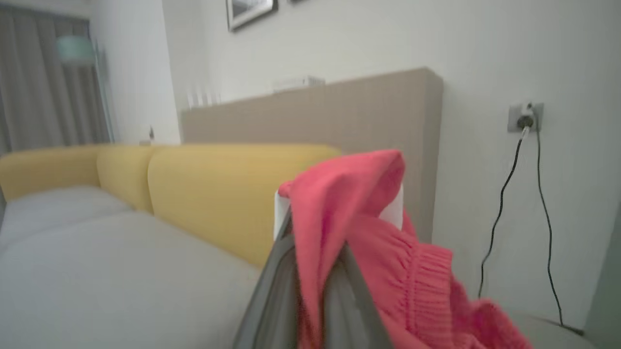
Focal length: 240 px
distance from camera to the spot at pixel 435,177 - 930 mm
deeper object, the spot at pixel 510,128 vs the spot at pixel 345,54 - the spot at pixel 345,54
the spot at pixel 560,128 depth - 698 mm
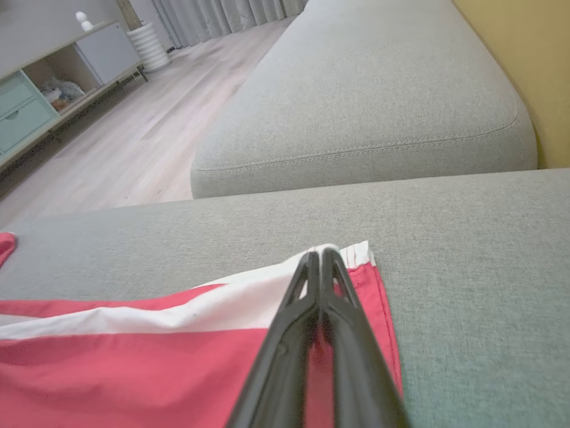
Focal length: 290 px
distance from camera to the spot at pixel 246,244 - 274 mm
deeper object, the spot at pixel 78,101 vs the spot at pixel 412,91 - the spot at pixel 78,101
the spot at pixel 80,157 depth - 1942 mm
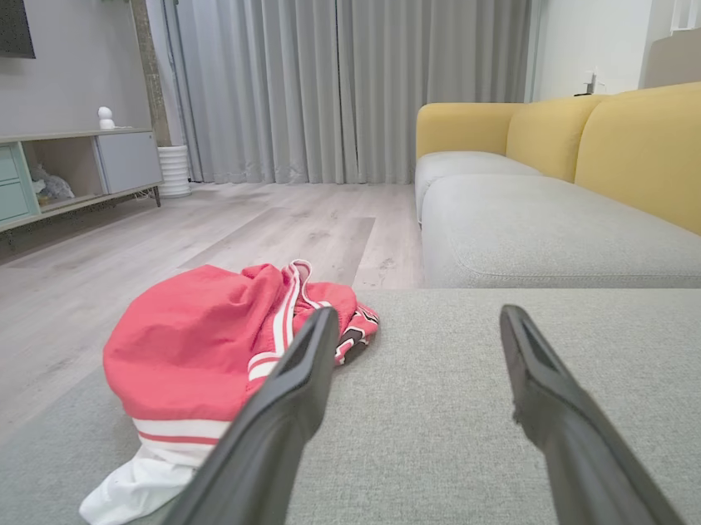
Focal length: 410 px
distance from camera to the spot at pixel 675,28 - 1505 mm
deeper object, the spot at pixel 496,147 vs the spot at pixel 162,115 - the spot at pixel 162,115
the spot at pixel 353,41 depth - 3556 mm
